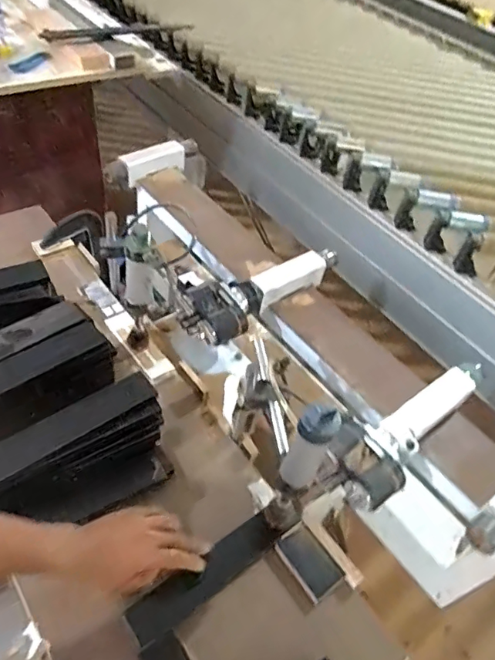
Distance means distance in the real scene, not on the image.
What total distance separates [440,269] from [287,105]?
2.545 ft

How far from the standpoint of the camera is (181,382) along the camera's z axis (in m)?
0.928

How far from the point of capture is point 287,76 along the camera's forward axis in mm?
1957

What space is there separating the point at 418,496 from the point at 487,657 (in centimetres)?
82.1

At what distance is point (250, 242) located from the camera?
4.533ft

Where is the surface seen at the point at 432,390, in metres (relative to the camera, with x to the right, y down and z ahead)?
(0.360, 0.118, 0.951)

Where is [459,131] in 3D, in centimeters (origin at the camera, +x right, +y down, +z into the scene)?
(87.0, -81.6, 201.2)

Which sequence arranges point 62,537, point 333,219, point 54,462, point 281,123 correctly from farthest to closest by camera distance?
point 333,219
point 281,123
point 54,462
point 62,537

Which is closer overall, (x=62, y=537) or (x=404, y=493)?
(x=62, y=537)

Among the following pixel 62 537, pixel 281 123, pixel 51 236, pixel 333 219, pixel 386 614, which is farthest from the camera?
pixel 333 219

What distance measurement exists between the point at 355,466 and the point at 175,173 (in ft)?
3.597

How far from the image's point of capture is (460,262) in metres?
1.343

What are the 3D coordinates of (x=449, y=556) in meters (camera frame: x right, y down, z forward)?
(0.430, 0.482, 1.043)

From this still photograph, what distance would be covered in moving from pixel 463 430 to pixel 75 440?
0.758m

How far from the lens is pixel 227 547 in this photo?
74.5 cm

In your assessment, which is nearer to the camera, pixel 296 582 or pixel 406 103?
pixel 296 582

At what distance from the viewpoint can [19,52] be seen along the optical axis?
52.32 inches

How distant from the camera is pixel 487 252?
1295mm

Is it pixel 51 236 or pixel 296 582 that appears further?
pixel 51 236

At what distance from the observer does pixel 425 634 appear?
57.38 inches

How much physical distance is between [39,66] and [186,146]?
454 millimetres

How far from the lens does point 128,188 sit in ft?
4.530

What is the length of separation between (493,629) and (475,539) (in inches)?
40.00
